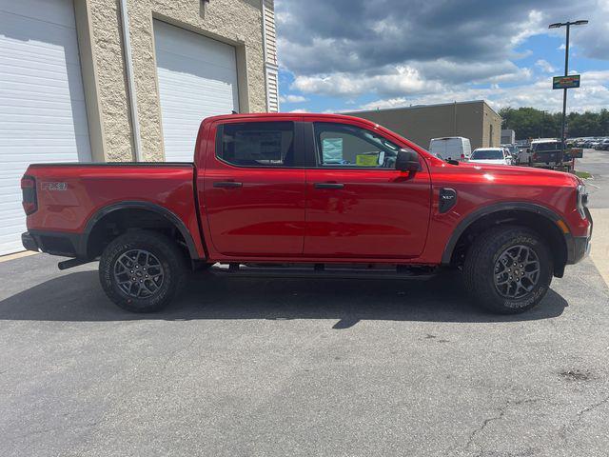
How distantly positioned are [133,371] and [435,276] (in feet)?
9.54

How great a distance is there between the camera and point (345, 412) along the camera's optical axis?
2781mm

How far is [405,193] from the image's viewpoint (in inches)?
165

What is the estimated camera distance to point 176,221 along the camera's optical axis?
4410 millimetres

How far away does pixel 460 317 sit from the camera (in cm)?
434

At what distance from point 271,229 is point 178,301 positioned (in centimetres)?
152

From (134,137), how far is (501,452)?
919 cm

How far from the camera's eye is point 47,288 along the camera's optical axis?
5.67m

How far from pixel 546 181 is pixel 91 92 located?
830 cm

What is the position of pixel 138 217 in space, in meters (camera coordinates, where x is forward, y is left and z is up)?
(4.70, 1.78, 0.12)

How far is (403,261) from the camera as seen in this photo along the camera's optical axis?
439 cm

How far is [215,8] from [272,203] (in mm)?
9356

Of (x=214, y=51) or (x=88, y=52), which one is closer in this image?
(x=88, y=52)

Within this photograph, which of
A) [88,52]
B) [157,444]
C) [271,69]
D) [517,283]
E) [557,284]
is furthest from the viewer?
[271,69]

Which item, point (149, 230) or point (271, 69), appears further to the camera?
point (271, 69)

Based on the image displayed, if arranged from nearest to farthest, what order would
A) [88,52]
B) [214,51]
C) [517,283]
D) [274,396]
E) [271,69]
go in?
[274,396] → [517,283] → [88,52] → [214,51] → [271,69]

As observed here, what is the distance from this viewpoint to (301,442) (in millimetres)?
2516

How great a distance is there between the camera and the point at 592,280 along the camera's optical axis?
5.42 meters

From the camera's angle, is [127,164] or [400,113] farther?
[400,113]

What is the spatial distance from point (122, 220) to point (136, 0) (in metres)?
6.95

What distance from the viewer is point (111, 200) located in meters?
4.45

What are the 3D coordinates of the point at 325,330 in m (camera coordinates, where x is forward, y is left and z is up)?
(4.07, -0.20, -0.95)

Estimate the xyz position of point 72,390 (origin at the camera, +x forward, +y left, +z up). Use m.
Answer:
(3.16, 1.67, -1.17)
